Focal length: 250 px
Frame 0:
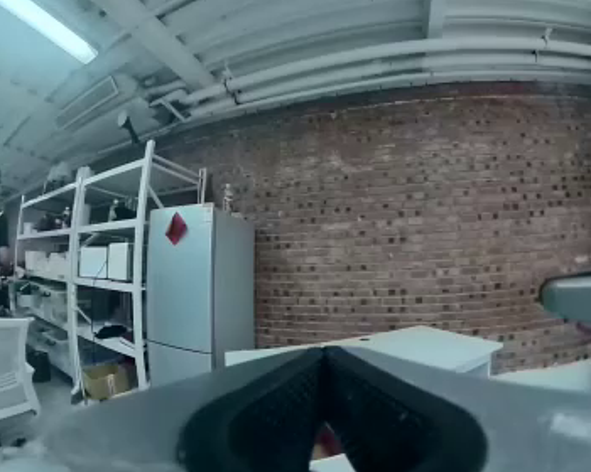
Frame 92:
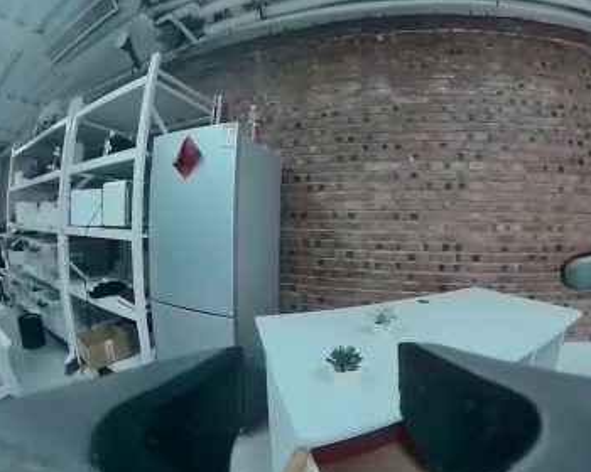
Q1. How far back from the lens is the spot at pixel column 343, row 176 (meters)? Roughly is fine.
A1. about 1.4m

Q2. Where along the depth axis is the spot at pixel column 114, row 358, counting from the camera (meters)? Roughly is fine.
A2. about 1.3m

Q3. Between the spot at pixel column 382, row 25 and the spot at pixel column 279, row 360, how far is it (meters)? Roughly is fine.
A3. about 1.8m

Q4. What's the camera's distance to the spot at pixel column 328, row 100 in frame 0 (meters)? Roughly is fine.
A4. about 1.8m

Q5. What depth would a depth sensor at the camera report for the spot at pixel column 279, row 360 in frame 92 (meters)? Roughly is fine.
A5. about 0.6m

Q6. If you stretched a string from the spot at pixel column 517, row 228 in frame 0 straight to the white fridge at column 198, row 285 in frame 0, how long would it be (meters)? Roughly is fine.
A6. about 1.9m

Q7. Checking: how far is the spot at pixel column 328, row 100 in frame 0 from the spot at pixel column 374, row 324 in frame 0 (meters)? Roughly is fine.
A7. about 1.7m

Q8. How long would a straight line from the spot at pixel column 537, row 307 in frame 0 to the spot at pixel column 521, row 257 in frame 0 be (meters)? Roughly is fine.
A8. about 0.4m

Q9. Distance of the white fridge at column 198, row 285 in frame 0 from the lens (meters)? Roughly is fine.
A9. about 1.3m

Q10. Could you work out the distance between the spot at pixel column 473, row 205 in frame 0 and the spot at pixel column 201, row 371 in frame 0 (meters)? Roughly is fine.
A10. about 1.9m

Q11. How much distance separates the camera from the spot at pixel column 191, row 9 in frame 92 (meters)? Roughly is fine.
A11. about 1.2m

